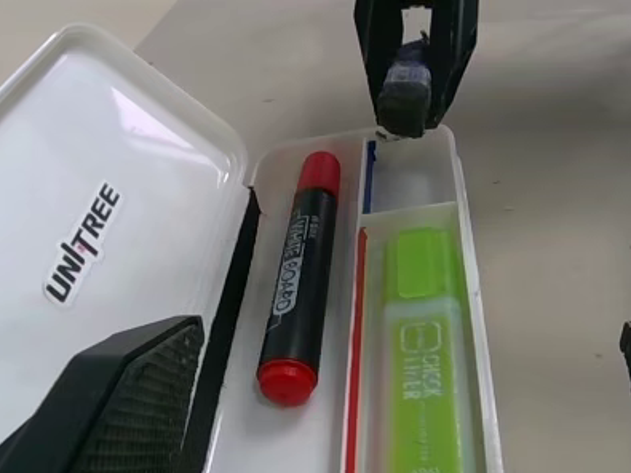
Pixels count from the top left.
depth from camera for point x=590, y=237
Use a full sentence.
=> From the viewpoint of this photo, point x=590, y=237 is 20.7 centimeters away.
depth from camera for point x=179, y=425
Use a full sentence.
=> From the viewpoint of this photo, point x=179, y=425 is 9.2 centimeters away.
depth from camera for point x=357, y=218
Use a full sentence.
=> From the viewpoint of this photo, point x=357, y=218 is 23.3 centimeters away.
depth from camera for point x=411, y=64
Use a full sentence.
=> From the viewpoint of this photo, point x=411, y=64 is 21.3 centimeters away.
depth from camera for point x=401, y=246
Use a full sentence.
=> From the viewpoint of this photo, point x=401, y=246 is 20.5 centimeters away.
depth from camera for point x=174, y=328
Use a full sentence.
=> From the viewpoint of this photo, point x=174, y=328 is 9.3 centimeters away.
